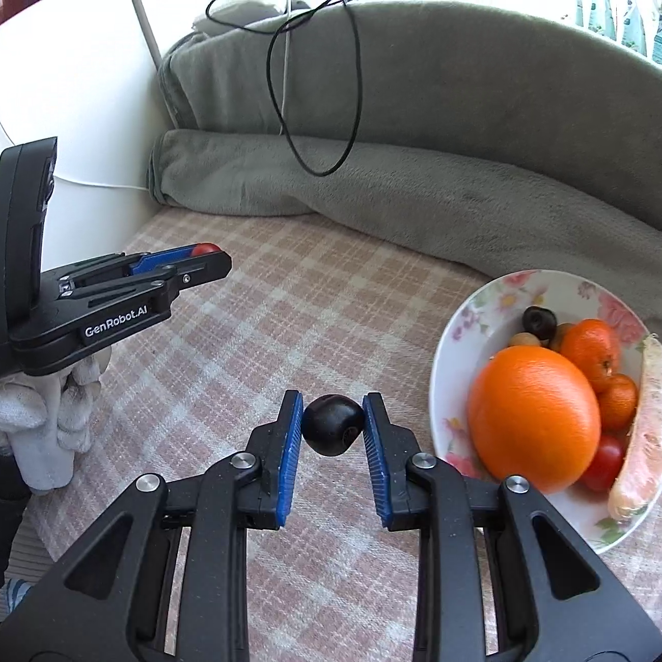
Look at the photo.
Operator: If this photo were rotated a quarter turn clockwise, which part would the floral plate located at 495,306 end up in, bottom or top?
Robot: bottom
Operator: If a grasp were aimed at the exact centre of this view, on which side of the floral plate located at 495,306 would the gripper close, right or left?
Robot: left
